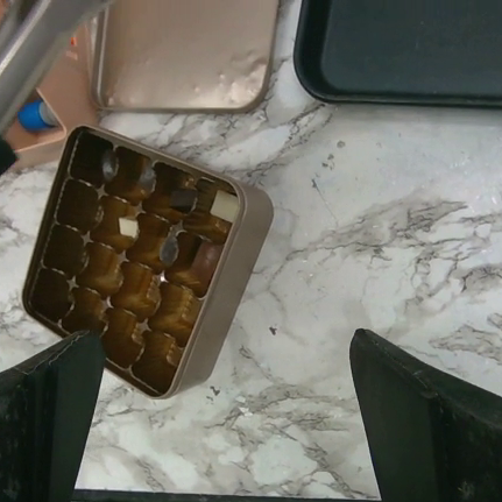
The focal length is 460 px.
Query: I need to know whether the black tray near (x=488, y=52) is less than 15 cm from the hand's fingertips.
Result: No.
